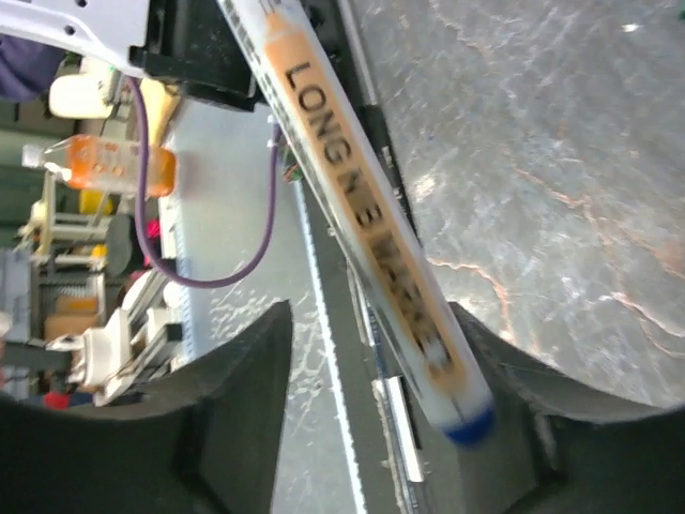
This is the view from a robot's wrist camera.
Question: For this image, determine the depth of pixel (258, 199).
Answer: 51.6 cm

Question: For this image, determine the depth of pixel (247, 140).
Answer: 54.6 cm

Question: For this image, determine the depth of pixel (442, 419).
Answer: 7.4 cm

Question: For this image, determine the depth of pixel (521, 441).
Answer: 7.0 cm

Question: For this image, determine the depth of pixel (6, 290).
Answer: 285.0 cm

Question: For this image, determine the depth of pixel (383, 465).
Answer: 32.6 cm

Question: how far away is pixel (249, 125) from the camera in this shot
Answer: 54.0 cm

